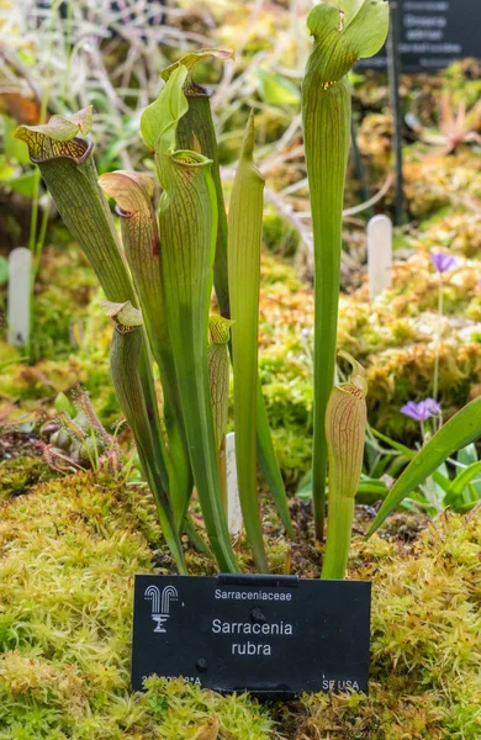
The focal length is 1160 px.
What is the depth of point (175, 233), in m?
0.46
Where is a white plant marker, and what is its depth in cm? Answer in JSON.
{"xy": [232, 487], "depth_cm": 57.9}
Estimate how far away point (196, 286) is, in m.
0.46
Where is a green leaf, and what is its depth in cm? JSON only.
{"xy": [189, 296], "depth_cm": 46.4}
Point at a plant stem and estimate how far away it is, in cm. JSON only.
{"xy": [438, 338], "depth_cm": 72.1}
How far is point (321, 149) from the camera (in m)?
0.49
